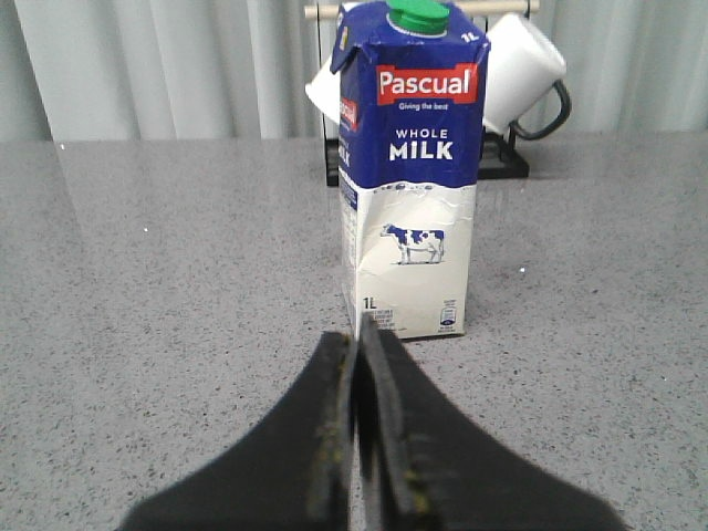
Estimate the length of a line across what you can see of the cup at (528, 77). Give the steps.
Physical size ≈ 10.9 cm
Edges: (525, 138), (531, 22)
Apparent size = sqrt((531 - 525)^2 + (138 - 22)^2) = 116 px
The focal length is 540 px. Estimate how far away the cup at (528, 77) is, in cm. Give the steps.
Depth = focal length * physical size / apparent size = 540 * 10.9 / 116 = 50.7 cm
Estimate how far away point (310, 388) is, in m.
0.087
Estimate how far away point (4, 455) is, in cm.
28.5
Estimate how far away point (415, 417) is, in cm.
7.8
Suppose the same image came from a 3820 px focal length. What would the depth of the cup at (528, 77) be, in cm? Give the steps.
Depth = focal length * physical size / apparent size = 3820 * 10.9 / 116 = 358.9 cm
